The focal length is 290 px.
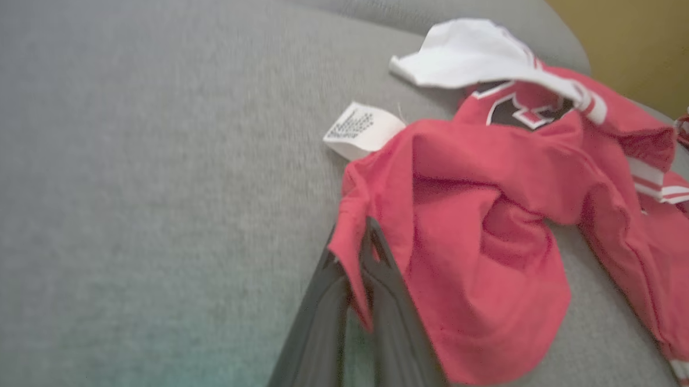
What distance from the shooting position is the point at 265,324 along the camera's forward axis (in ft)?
0.30

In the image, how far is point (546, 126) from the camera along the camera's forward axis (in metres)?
0.15

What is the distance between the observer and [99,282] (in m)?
0.09

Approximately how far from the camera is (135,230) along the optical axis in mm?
97

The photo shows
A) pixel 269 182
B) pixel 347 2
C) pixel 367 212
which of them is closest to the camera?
pixel 367 212

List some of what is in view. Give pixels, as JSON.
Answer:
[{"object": "red garment", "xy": [483, 260]}]

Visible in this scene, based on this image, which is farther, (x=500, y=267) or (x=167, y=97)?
(x=167, y=97)

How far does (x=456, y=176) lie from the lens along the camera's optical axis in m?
0.11

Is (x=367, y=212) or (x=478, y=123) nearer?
(x=367, y=212)

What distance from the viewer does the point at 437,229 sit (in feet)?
0.34

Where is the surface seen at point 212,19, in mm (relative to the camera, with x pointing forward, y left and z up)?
(177, 80, 107)

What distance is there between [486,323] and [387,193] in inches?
2.12

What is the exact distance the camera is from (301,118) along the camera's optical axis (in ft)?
0.48

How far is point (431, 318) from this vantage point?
0.10 meters

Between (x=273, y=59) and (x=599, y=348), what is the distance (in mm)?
223

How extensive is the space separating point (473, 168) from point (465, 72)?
0.10 metres

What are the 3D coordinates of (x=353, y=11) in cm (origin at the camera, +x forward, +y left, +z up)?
(38.8, -1.2, 24.6)

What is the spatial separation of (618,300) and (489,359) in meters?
0.11
